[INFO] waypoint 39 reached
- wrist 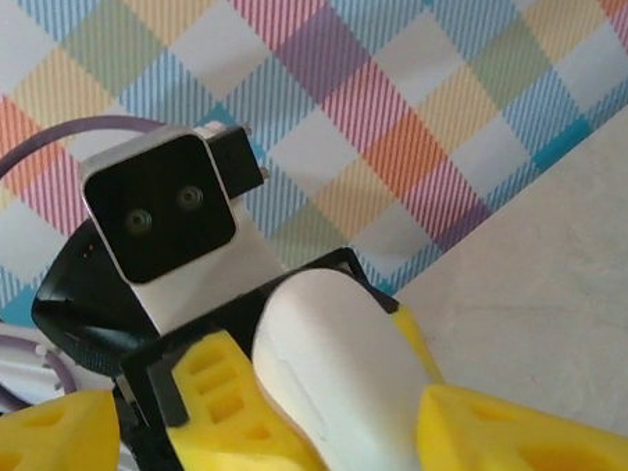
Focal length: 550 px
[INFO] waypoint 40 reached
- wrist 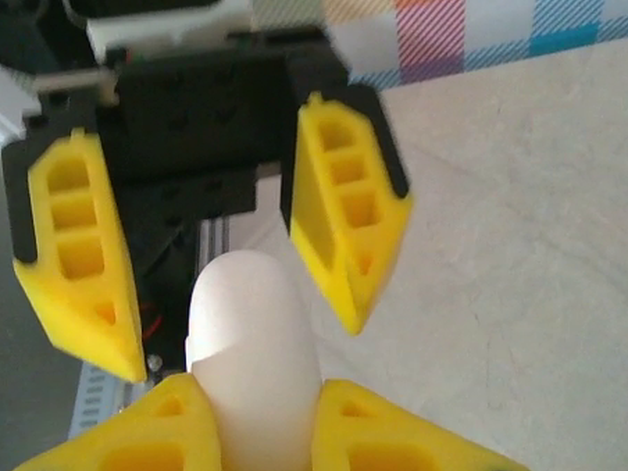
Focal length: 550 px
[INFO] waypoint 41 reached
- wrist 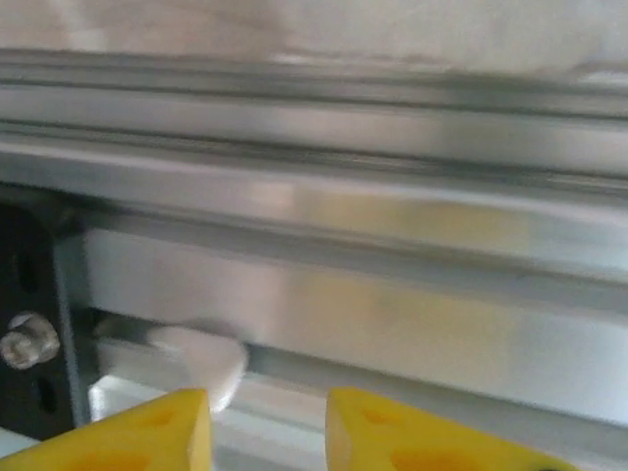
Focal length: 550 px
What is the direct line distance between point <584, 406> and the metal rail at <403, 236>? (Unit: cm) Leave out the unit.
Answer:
4
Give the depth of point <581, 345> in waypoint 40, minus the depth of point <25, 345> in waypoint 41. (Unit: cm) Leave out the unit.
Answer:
34
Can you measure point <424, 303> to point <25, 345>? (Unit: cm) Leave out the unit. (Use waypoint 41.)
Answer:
9
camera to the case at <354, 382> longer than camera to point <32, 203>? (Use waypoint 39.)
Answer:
No
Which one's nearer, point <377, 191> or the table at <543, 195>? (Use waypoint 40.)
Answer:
point <377, 191>
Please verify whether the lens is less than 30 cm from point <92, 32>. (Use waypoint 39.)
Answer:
No
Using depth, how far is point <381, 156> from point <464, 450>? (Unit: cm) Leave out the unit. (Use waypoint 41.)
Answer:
5
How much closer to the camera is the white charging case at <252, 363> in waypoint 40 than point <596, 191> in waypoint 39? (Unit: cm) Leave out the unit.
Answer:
56
